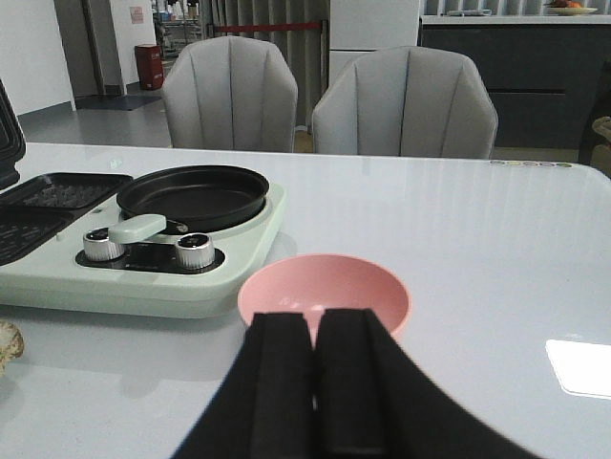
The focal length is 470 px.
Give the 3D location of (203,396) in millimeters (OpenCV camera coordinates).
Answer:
(-73, 131, 350)

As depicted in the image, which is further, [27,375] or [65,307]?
[65,307]

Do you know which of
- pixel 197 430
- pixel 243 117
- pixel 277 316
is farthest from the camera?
pixel 243 117

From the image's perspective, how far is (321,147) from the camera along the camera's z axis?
1.283 m

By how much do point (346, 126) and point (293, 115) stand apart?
453 mm

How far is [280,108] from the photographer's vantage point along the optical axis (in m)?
1.721

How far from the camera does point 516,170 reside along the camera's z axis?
0.810 metres

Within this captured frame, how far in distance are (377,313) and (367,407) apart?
0.311 metres

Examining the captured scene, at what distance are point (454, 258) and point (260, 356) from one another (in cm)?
47.5

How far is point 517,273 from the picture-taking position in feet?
1.644

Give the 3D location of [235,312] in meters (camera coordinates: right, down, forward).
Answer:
(-0.064, 0.088, 0.442)

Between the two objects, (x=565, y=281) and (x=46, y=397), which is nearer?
(x=46, y=397)

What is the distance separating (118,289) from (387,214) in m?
0.377

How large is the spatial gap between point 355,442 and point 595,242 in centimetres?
59.8

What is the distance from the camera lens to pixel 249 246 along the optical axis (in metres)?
0.440

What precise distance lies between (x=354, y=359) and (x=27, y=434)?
0.321m

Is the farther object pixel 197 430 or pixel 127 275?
pixel 127 275

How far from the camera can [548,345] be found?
395 millimetres

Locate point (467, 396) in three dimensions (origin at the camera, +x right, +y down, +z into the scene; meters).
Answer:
(0.120, 0.129, 0.345)

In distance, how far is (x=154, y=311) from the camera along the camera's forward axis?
0.397 metres

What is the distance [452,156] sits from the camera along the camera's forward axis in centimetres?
124.8

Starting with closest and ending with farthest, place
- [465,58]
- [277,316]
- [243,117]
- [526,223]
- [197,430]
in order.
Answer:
[197,430] → [277,316] → [526,223] → [465,58] → [243,117]

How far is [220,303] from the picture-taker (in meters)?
0.391
